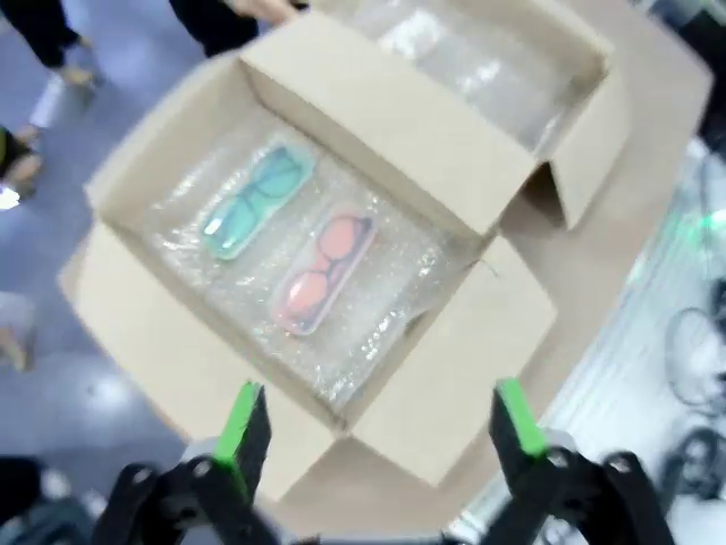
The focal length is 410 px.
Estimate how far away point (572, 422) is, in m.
0.595
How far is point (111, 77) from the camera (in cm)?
154.6
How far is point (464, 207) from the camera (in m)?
0.414
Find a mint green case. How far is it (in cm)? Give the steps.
Position in the image: (255, 201)
Edge pixels: (209, 250), (298, 154)
Span in pixels = sqrt((298 - 209)**2 + (250 - 154)**2) = 131 px
True span ~ 16.3 cm
Depth = focal length * true span / span in pixels = 410 * 16.3 / 131 = 51.0 cm
